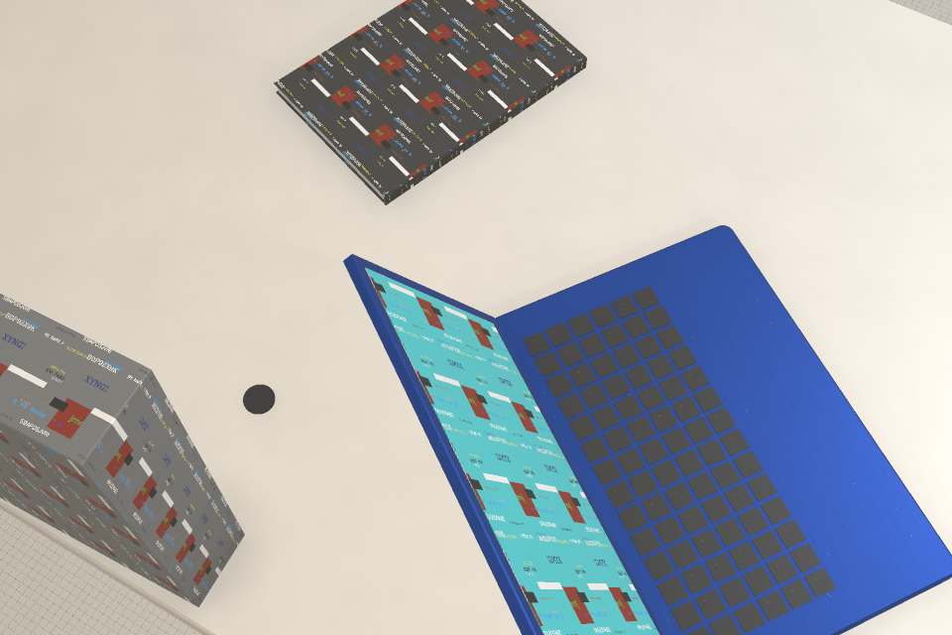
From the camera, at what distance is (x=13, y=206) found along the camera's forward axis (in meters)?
0.952

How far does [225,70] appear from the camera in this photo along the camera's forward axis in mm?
1020

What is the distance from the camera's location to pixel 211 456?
0.849 meters

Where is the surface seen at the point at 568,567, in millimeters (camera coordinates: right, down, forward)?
(57, 153, 707)

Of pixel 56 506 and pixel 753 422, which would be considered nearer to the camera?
pixel 56 506

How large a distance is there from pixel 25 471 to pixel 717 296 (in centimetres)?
51.8

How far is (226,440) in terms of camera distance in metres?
0.855

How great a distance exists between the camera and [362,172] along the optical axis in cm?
95.3

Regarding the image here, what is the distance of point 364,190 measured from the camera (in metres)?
0.961

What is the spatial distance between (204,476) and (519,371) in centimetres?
25.9

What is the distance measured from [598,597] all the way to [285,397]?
292 millimetres

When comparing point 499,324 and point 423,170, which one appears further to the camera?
point 423,170

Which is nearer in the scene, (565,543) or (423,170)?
(565,543)

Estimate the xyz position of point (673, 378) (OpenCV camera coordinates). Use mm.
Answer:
(149, 46, 865)

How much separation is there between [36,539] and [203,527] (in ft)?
2.685

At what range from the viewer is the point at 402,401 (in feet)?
2.855

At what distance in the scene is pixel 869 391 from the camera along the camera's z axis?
2.871 feet
